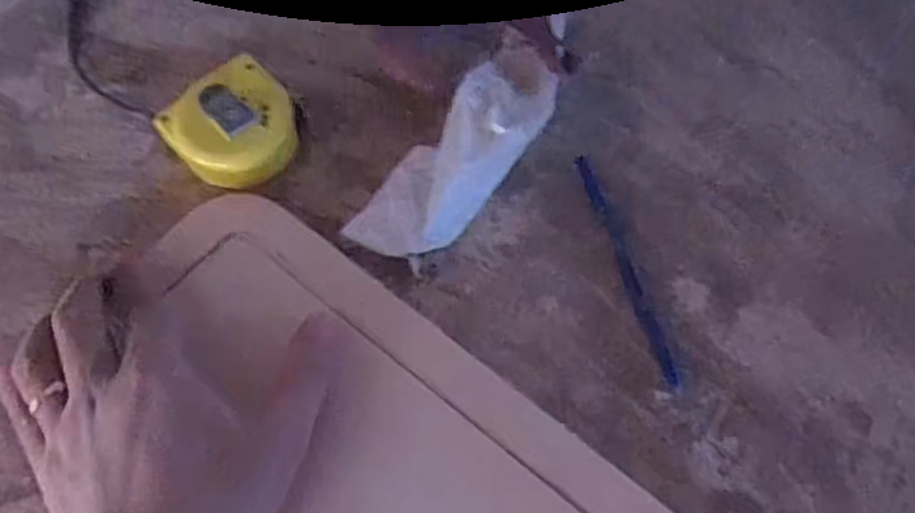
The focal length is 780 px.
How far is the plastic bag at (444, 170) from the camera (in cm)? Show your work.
Edge pixels: (535, 48), (373, 252)
True span across the view ≈ 13.7 cm
Span in pixels = √((535 − 373)² + (252 − 48)²) = 260 px
Distance = focal length × true span ÷ span in pixels = 780 × 13.7 ÷ 260 = 41.1 cm
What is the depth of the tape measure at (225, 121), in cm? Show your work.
Edge pixels: (188, 167), (284, 86)
True span across the view ≈ 6.9 cm
Span in pixels = √((284 − 188)² + (167 − 86)²) = 126 px
Distance = focal length × true span ÷ span in pixels = 780 × 6.9 ÷ 126 = 42.7 cm
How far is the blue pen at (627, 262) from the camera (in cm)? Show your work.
Edge pixels: (583, 155), (676, 390)
True span across the view ≈ 13.4 cm
Span in pixels = √((676 − 583)² + (390 − 155)²) = 253 px
Distance = focal length × true span ÷ span in pixels = 780 × 13.4 ÷ 253 = 41.3 cm
